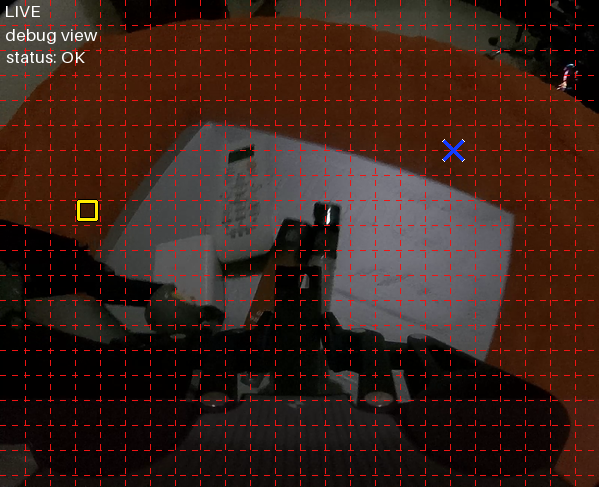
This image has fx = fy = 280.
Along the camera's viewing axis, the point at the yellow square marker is 28.2 cm out.
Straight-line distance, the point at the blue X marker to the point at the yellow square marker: 43.5 cm.
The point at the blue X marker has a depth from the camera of 23.7 cm.
